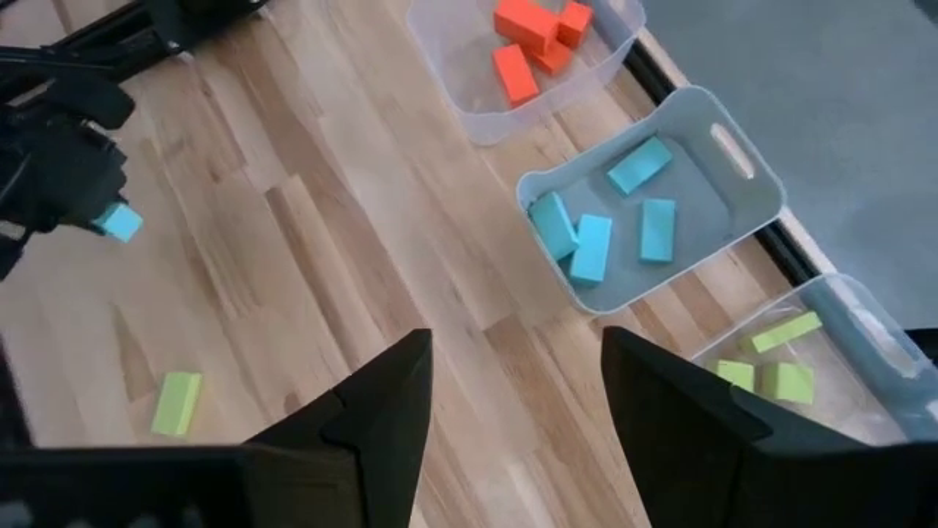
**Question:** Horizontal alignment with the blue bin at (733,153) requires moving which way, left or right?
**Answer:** Right

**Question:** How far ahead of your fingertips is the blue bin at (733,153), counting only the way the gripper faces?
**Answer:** Roughly 33.3 centimetres

